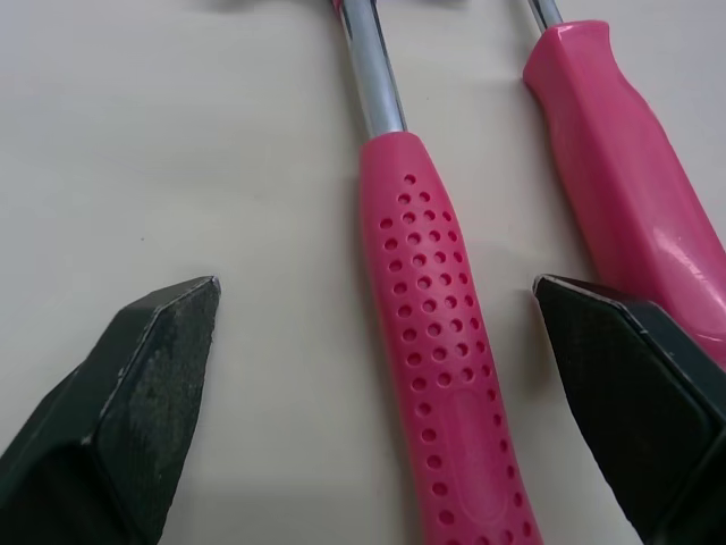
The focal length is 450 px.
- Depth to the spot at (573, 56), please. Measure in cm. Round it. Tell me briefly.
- Relative to the camera, the spot at (573, 56) sits at a depth of 11 cm.
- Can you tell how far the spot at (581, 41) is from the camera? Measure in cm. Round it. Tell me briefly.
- Looking through the camera, the spot at (581, 41) is about 11 cm away.
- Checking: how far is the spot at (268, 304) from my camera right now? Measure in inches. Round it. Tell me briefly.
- The camera is separated from the spot at (268, 304) by 4 in.
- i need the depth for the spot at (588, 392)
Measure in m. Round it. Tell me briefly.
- Along the camera's viewing axis, the spot at (588, 392) is 0.08 m out.
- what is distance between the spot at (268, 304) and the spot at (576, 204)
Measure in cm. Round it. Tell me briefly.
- Taking depth into account, the spot at (268, 304) and the spot at (576, 204) are 8 cm apart.
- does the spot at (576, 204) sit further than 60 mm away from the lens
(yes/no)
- yes
